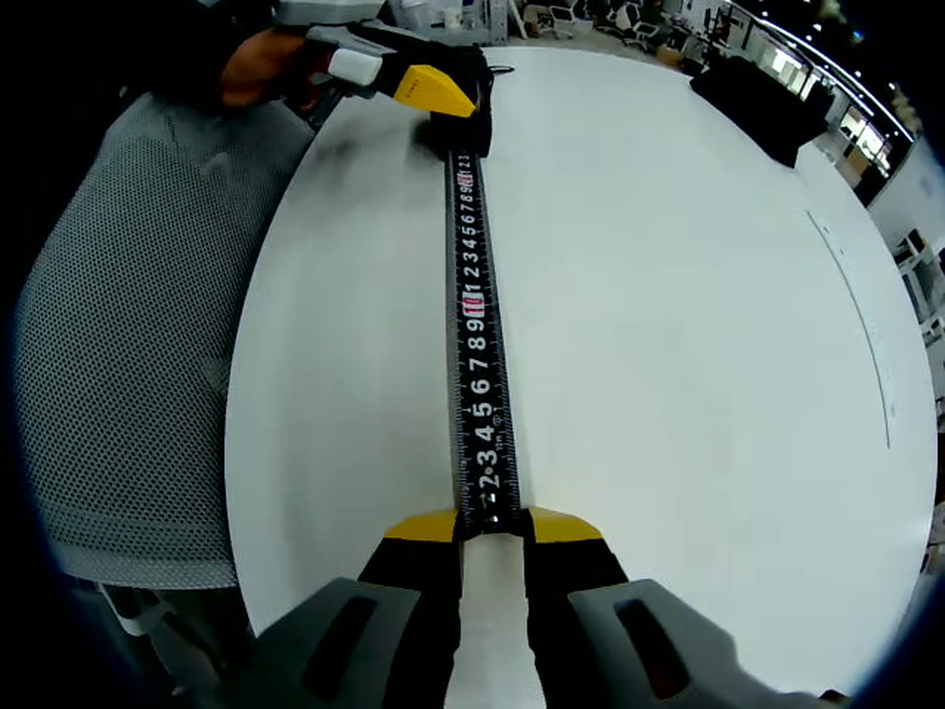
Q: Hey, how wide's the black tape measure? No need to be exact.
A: Around 23 millimeters across.
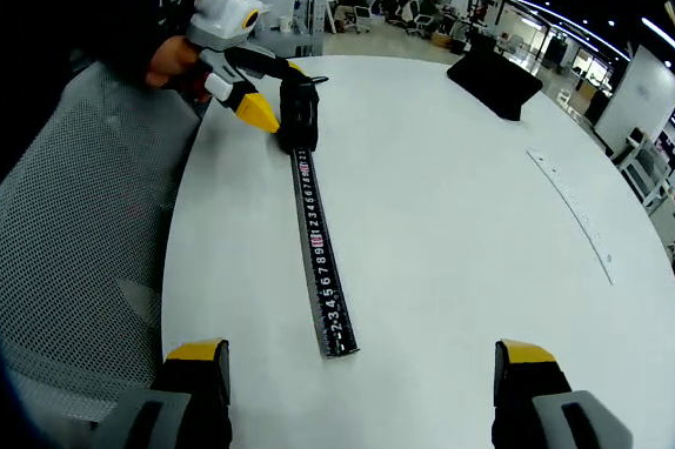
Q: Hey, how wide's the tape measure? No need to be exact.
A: Around 26 millimeters across.
